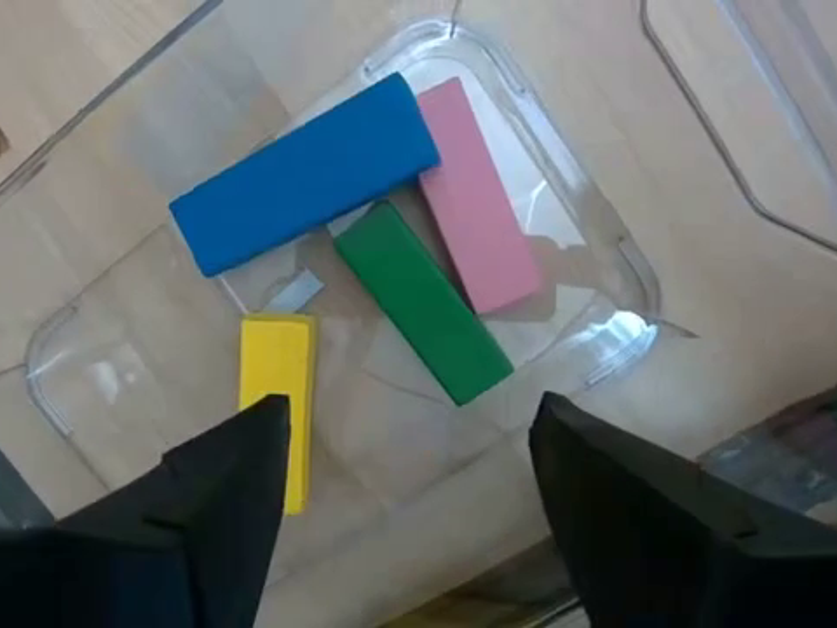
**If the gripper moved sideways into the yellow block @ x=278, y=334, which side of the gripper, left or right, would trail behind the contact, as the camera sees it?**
Right.

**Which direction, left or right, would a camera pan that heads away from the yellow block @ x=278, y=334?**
Right.

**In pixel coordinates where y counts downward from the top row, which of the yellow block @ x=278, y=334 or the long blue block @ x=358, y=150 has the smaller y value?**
The long blue block.

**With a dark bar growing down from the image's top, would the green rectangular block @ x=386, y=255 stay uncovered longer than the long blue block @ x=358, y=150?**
Yes.

